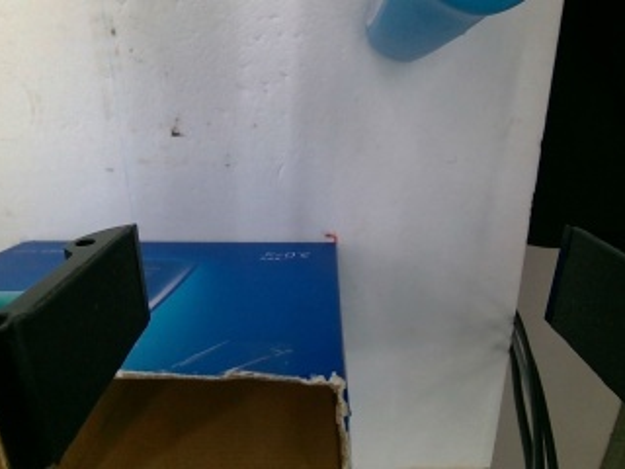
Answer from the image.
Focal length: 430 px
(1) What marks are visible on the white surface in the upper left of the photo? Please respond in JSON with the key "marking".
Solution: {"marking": "small dark specks and smudges"}
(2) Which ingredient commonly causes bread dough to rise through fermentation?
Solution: Yeast
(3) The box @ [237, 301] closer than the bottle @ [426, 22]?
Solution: no
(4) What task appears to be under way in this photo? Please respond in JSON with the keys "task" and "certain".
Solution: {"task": "possibly picking up an object and placing it in an open container", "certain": false}
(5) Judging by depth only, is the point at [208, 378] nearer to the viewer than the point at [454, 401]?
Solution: yes
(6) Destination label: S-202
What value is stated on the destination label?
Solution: The destination label states S-202.
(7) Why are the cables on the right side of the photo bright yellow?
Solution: The cables on the right side are black rather than bright yellow.
